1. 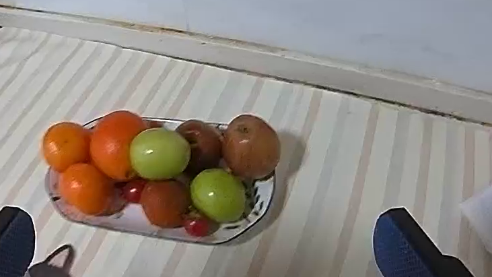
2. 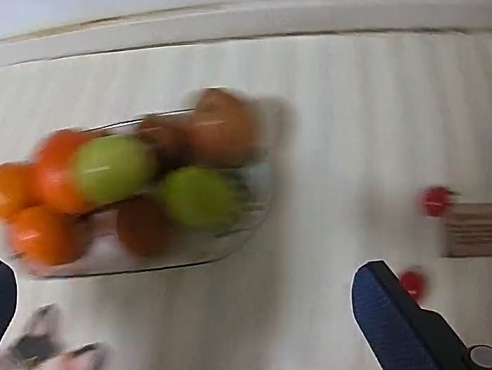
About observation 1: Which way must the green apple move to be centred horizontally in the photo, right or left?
right

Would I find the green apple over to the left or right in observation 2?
left

